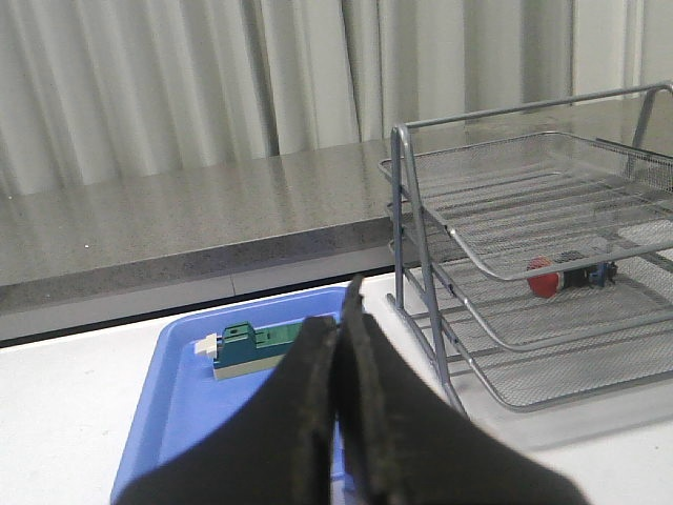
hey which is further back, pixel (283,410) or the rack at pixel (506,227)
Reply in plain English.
The rack at pixel (506,227).
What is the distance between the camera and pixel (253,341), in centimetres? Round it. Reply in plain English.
58 centimeters or so.
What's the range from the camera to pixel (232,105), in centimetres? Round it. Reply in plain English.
Approximately 119 centimeters.
